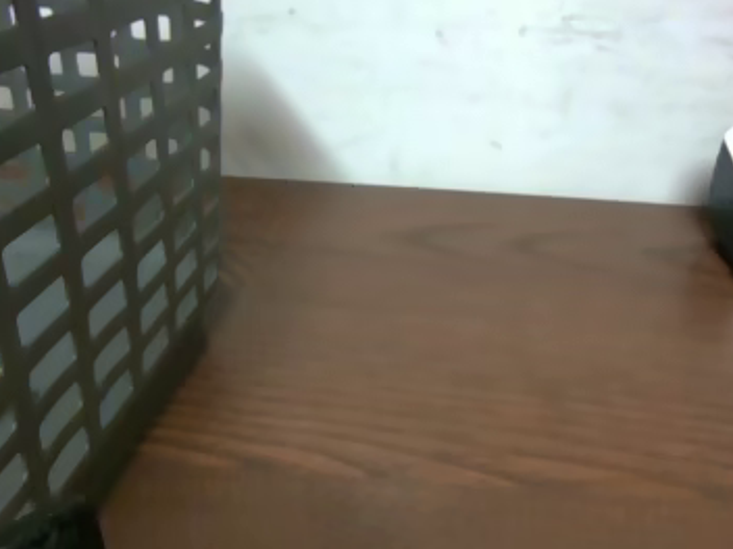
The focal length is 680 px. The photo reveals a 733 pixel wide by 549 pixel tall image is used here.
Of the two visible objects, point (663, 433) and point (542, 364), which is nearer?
point (663, 433)

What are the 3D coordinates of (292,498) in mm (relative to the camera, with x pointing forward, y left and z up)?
(309, 33, -102)

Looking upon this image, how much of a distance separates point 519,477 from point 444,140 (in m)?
0.349

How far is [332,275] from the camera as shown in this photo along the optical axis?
480 mm

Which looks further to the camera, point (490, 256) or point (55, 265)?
point (490, 256)

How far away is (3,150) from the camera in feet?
0.614

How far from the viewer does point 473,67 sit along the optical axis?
558 mm

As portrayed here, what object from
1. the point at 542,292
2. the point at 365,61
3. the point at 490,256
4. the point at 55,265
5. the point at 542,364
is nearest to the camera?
the point at 55,265

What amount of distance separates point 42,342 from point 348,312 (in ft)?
0.768

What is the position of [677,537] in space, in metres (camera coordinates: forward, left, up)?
(0.284, -0.138, -0.117)

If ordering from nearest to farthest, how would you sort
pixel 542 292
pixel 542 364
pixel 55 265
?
pixel 55 265 → pixel 542 364 → pixel 542 292

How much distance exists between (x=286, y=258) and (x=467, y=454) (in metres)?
0.226

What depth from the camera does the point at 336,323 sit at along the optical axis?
429mm

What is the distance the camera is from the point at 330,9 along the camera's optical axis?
21.84 inches

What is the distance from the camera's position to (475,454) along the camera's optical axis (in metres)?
0.330

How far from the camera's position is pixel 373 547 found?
0.284m

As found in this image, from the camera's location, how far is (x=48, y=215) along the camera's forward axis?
8.61 inches

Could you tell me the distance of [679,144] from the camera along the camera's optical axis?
1.853 ft

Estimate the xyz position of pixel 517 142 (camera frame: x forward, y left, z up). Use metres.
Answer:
(0.584, -0.132, 0.115)

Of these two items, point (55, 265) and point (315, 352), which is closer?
point (55, 265)

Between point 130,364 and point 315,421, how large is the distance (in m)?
0.098

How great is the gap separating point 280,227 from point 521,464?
0.967 feet

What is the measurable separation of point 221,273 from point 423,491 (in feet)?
0.780
